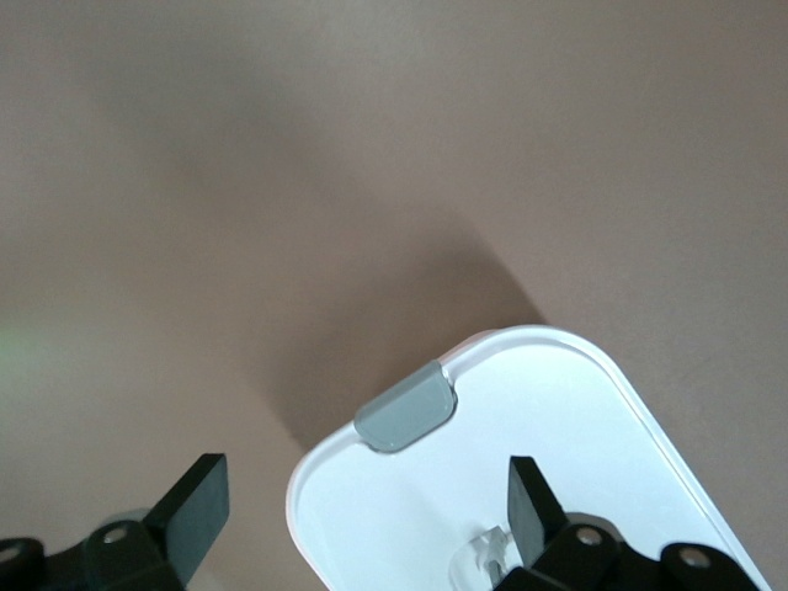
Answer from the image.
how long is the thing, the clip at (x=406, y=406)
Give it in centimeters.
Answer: 6.3 centimeters
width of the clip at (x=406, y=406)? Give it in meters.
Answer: 0.036 meters
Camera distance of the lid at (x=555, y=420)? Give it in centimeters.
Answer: 28.2 centimeters
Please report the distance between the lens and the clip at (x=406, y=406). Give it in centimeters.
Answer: 28.5 centimeters
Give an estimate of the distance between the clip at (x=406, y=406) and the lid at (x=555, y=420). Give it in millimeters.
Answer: 89 millimeters
